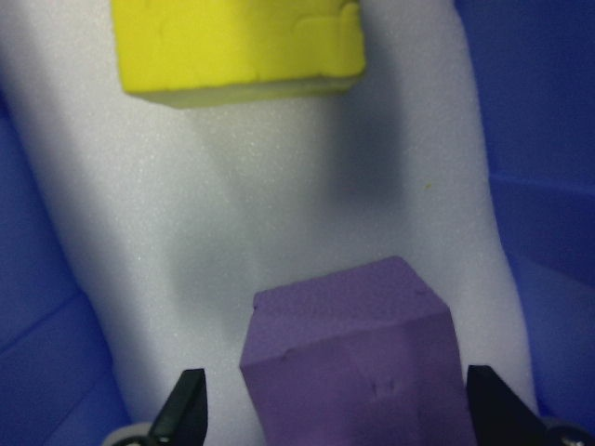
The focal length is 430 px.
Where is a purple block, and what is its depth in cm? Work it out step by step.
Position in the image: (353, 353)
Opposite edges: (246, 384), (457, 347)
Size in pixels = sqrt((457 - 246)**2 + (384 - 347)**2) = 214 px
Physical size ~ 6.4 cm
Depth = focal length * physical size / size in pixels = 430 * 6.4 / 214 = 12.9 cm
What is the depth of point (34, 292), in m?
0.150
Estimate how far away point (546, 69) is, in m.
0.122
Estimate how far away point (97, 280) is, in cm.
17.0
